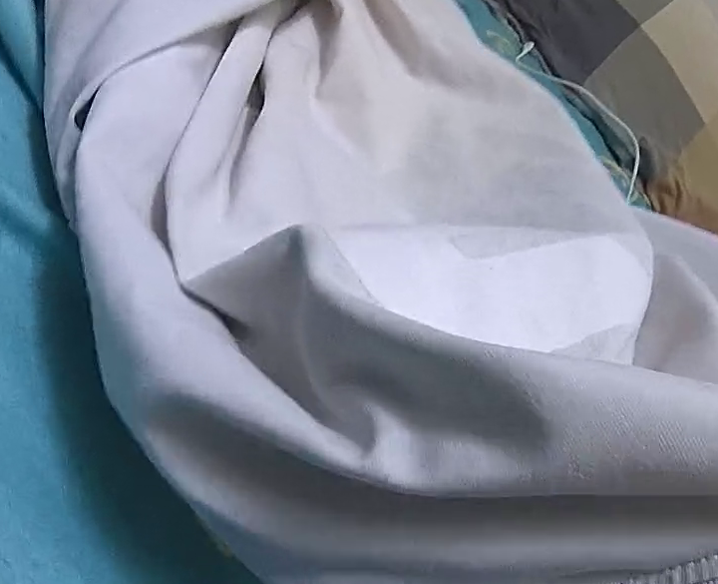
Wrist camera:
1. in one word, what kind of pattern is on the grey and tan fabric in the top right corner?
checked
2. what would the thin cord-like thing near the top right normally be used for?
it looks like a thin string or cord, which is normally used for tying or fastening things.
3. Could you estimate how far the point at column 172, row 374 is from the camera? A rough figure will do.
Roughly 148 millimetres
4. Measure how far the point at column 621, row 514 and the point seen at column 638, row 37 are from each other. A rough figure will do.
Roughly 971 millimetres
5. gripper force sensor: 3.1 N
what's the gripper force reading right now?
it's 3.1 N
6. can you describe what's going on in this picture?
a pale, whitish piece of fabric lies in loose folds across most of the view. there's teal cloth under it on the left, and some darker patterned fabric with a thin pale cord at the top right.
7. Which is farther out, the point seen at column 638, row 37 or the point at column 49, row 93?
The point seen at column 638, row 37
